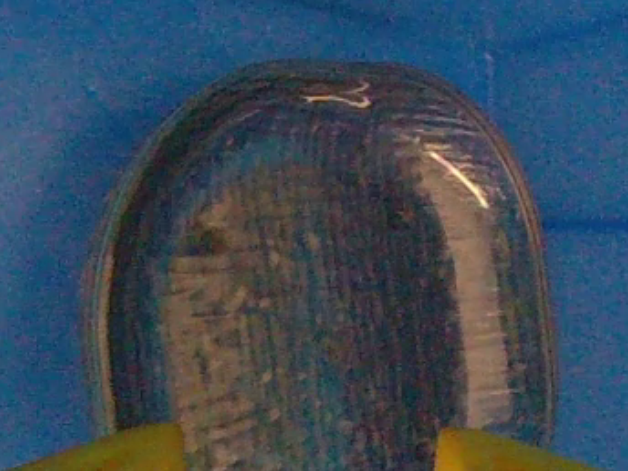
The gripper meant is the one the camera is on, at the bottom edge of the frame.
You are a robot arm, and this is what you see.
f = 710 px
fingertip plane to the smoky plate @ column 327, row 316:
8.3cm.
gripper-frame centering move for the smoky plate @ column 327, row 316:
Right: 0.5cm and down: 3.6cm.
